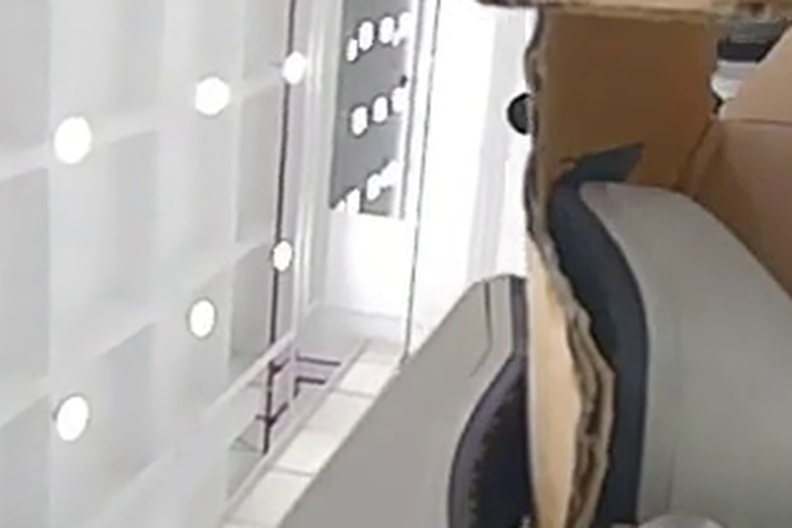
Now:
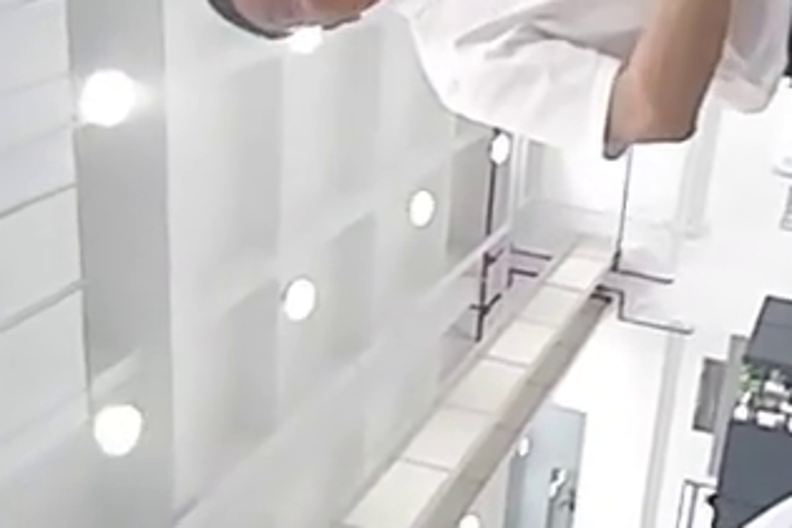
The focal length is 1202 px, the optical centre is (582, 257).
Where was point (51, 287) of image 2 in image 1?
out of view
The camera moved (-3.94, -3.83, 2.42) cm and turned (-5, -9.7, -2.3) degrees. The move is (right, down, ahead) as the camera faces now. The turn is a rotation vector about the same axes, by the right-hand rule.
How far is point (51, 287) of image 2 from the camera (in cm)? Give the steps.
In image 1: out of view, so can't triangulate
Depth ≈ 504.3 cm
